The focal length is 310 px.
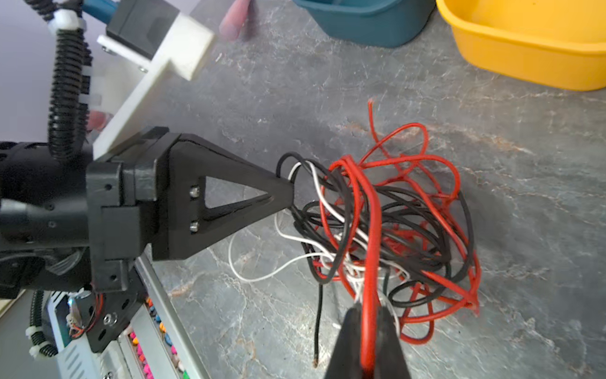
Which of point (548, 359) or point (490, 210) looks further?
point (490, 210)

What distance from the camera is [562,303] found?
18.2 cm

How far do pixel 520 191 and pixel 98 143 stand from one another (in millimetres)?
271

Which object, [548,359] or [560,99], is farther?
[560,99]

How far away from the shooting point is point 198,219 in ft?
0.71

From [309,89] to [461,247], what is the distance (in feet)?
0.78

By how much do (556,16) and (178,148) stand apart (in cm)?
31.6

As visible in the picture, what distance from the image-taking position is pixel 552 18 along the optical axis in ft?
0.74

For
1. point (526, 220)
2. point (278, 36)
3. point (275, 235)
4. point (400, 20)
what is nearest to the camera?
point (526, 220)

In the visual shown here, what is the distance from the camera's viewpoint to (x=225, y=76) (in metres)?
0.46

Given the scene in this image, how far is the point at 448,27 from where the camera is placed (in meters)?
0.28

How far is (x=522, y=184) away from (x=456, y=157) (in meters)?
0.05

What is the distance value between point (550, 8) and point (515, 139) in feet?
0.41

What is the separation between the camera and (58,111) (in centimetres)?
17.8

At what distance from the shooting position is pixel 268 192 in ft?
0.74

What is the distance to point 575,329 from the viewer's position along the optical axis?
0.18m

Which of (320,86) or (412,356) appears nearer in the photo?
(412,356)

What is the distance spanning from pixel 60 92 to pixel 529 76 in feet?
0.98

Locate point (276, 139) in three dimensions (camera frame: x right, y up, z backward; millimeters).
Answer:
(-27, 54, -366)

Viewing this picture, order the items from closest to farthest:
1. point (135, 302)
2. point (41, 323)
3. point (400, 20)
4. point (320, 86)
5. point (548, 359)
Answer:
point (548, 359)
point (400, 20)
point (320, 86)
point (135, 302)
point (41, 323)

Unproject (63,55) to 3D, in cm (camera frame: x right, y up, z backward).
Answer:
(-11.5, 6.3, -17.4)

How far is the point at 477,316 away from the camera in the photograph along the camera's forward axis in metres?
0.21

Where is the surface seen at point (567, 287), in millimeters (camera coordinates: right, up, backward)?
(171, -60, -183)
